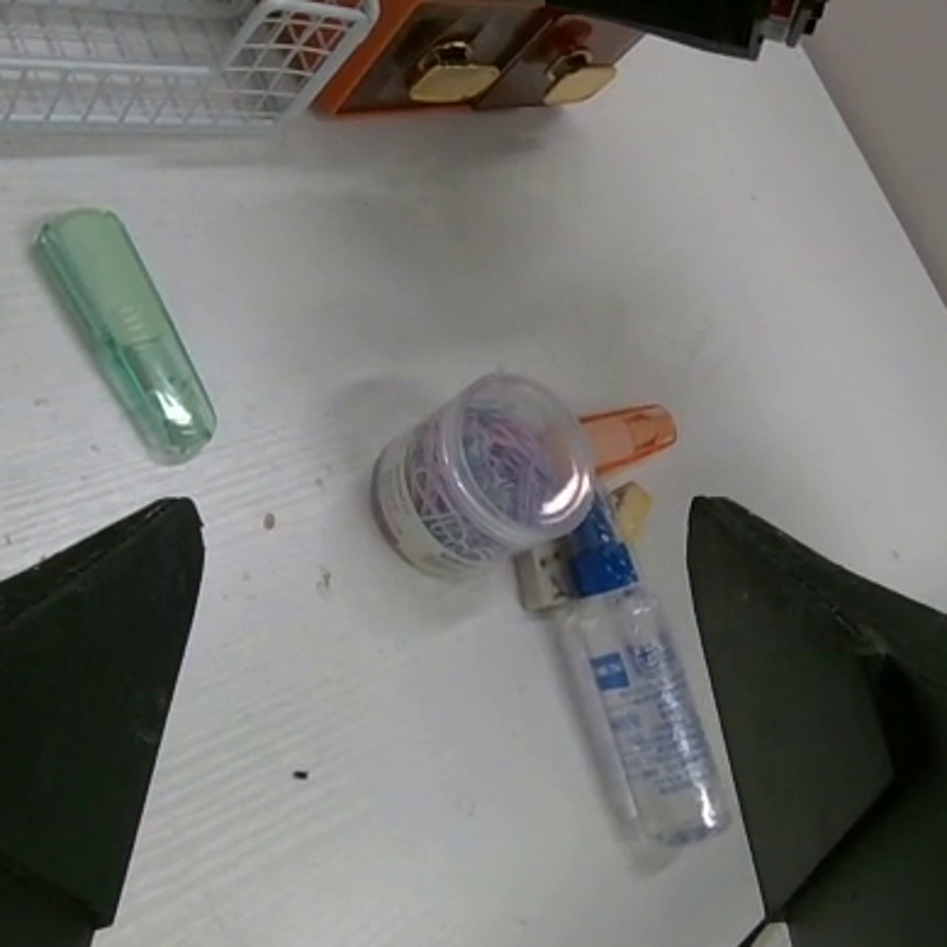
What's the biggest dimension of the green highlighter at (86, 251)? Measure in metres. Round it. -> 0.09
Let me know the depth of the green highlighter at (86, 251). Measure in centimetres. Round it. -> 30
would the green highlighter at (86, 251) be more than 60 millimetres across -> No
